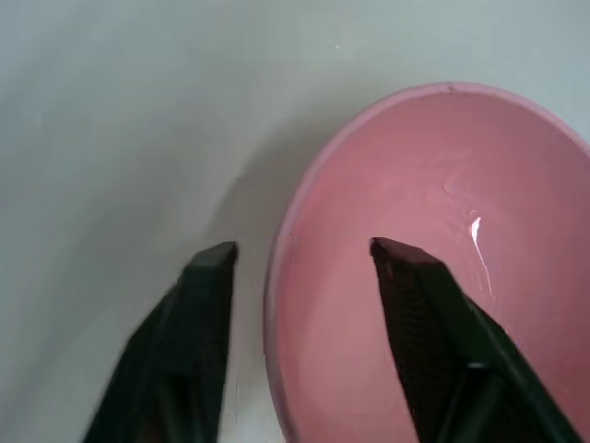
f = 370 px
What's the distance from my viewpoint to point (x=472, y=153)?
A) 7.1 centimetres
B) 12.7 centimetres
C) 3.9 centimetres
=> B) 12.7 centimetres
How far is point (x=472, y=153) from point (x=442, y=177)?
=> 1.3 centimetres.
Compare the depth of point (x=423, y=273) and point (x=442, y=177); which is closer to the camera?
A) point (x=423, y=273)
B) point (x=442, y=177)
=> A) point (x=423, y=273)
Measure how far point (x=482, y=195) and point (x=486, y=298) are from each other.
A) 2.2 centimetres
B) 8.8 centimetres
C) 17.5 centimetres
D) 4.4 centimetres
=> D) 4.4 centimetres
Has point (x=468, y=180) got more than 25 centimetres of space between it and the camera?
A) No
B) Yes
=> A) No
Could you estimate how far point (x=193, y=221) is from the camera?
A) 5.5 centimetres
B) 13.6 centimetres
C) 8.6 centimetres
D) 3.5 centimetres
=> B) 13.6 centimetres
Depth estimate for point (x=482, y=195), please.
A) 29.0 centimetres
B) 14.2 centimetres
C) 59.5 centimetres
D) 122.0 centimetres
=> B) 14.2 centimetres
